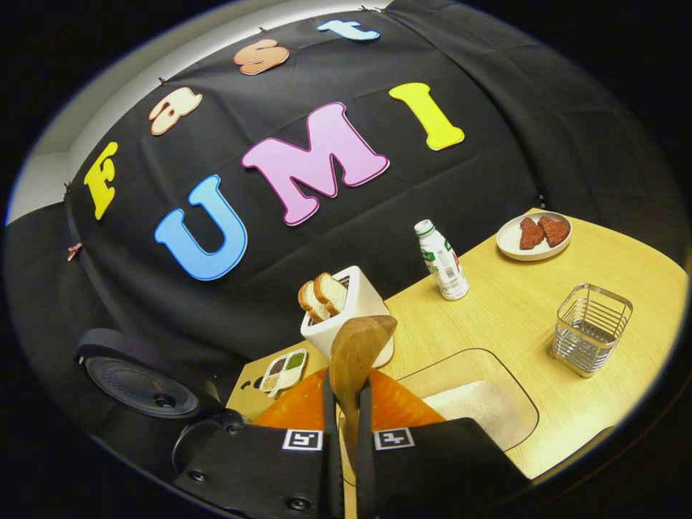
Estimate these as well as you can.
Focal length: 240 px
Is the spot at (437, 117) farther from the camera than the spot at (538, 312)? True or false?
true
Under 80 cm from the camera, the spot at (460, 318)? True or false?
true
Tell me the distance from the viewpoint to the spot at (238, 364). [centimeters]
68.3 cm
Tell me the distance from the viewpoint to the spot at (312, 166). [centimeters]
62.1 cm
